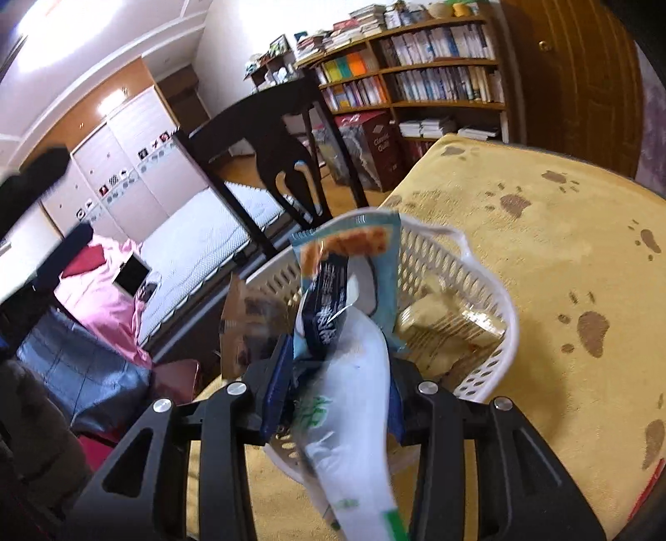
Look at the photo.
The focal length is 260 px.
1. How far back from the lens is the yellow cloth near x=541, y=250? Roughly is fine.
19 centimetres
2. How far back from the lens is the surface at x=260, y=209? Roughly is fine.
135 centimetres
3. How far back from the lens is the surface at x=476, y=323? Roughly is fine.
13 centimetres
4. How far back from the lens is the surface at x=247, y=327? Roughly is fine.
15 centimetres
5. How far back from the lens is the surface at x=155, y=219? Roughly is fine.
303 centimetres
